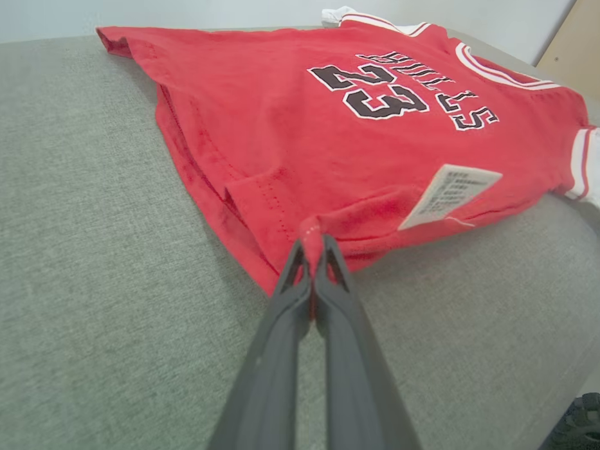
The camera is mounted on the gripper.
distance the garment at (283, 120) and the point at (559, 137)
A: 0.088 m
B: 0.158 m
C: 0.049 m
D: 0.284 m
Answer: D: 0.284 m
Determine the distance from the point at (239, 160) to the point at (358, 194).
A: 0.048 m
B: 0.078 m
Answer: B: 0.078 m
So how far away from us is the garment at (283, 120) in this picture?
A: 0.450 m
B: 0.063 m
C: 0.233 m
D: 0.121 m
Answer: C: 0.233 m
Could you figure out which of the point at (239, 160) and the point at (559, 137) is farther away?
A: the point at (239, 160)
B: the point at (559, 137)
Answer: B: the point at (559, 137)
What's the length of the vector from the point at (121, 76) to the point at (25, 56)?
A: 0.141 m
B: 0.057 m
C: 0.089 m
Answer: C: 0.089 m
